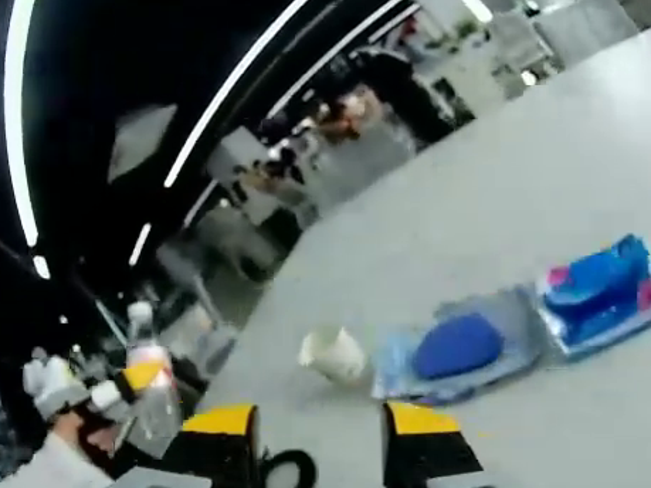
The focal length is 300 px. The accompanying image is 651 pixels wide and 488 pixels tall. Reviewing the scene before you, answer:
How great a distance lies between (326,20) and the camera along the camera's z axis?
4223 millimetres

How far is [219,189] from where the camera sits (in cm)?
471.7

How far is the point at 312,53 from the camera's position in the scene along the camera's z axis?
4.39m

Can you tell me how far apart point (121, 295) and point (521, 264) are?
207.95 inches

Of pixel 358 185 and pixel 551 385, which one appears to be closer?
pixel 551 385

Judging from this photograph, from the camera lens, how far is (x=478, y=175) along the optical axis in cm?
56.1

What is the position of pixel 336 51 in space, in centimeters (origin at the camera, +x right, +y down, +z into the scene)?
(22.5, -329.4, 437.1)

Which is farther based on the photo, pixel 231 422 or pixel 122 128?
pixel 122 128

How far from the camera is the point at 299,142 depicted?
365.2 centimetres

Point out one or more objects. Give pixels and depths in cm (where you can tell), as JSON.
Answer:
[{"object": "paper cup", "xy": [336, 355], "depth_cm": 34.5}, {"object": "black ring", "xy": [287, 481]}]

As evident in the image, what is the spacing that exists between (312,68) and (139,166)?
3.12 m

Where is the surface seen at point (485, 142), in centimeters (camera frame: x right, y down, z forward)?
(40.2, -26.2, 65.0)

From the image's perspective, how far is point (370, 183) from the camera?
116.1 cm

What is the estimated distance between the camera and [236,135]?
4.46 m

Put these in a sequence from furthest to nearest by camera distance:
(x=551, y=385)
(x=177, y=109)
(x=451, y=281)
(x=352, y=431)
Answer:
(x=177, y=109)
(x=451, y=281)
(x=352, y=431)
(x=551, y=385)

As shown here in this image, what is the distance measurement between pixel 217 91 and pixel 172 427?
4.56 m

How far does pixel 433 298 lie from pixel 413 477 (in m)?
0.37

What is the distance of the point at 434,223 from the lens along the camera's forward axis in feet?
1.82
